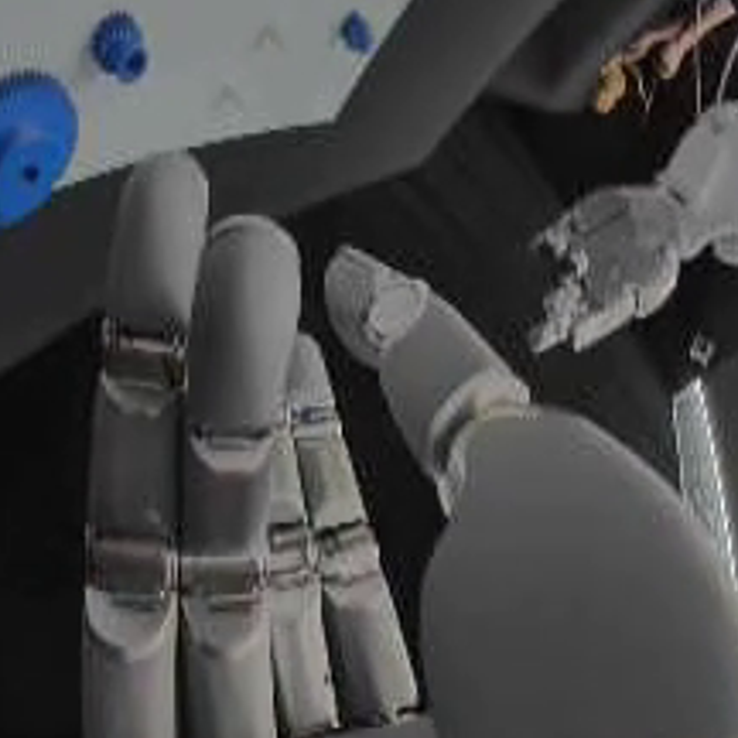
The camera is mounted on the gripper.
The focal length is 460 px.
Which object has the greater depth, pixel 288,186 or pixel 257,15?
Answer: pixel 288,186
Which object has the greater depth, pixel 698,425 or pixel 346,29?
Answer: pixel 698,425
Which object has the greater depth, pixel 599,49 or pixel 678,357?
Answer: pixel 678,357
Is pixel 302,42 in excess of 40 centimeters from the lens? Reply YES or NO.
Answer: NO
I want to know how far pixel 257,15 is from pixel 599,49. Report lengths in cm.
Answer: 148.2
